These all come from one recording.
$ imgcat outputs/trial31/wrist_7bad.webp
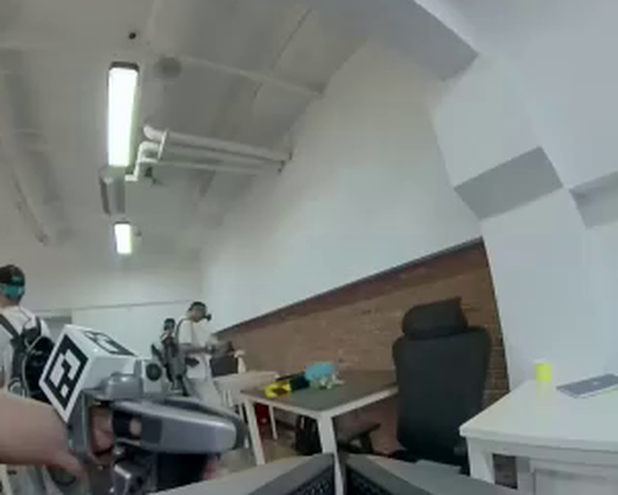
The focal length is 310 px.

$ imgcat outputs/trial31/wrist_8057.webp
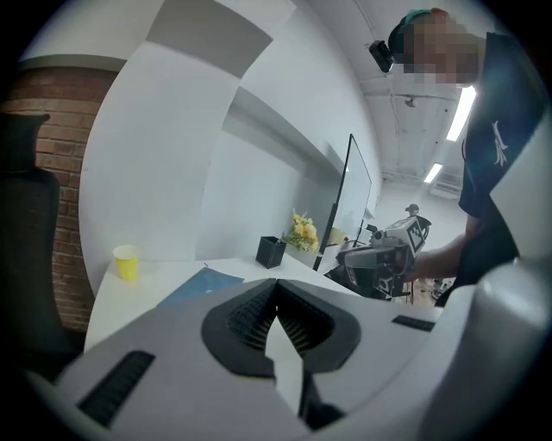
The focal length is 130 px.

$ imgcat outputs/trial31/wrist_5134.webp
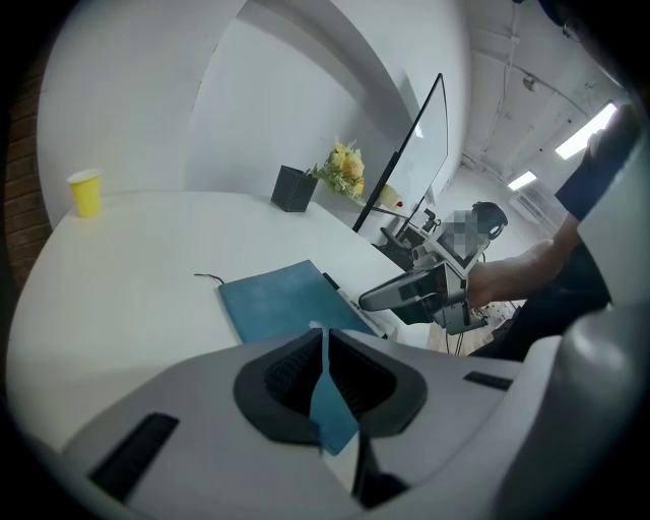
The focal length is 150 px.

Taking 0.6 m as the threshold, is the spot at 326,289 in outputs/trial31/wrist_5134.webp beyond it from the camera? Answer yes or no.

no

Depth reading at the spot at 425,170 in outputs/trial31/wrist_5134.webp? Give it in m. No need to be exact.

Its depth is about 1.06 m.

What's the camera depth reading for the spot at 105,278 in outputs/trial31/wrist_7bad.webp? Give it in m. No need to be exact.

Roughly 4.38 m.

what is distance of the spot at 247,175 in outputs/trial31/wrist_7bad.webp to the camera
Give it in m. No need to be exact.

The depth is 3.57 m.

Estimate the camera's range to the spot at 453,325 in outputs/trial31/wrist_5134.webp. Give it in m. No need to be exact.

Somewhere near 0.16 m.

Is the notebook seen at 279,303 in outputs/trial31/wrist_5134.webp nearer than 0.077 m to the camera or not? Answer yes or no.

no

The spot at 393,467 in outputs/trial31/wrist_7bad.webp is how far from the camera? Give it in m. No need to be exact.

Looks like 0.08 m.

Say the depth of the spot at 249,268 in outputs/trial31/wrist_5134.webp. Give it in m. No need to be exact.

That's 0.22 m.

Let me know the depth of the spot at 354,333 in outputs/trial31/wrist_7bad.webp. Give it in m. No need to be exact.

Approximately 2.24 m.

